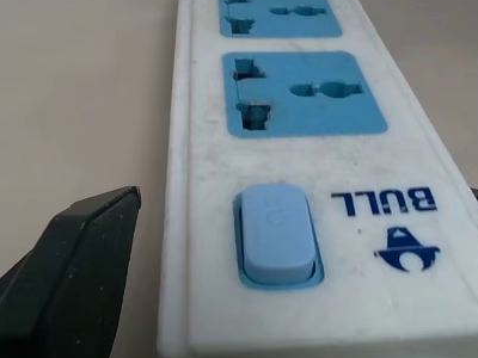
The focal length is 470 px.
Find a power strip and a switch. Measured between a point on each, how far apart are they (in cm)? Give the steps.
Power strip: pixel (344, 285), depth ≈ 7.2 cm
Switch: pixel (280, 253), depth ≈ 7.2 cm
Difference in the image plane ≈ 1.1 cm
Depth difference = 7.2 - 7.2 = 0.0 cm
Straight-line distance = sqrt(difference in the image plane^2 + depth difference^2) = sqrt(1.1^2 + 0.0^2) = 1.1 cm
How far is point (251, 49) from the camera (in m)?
0.123
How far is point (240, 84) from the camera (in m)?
0.111
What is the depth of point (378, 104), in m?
0.107
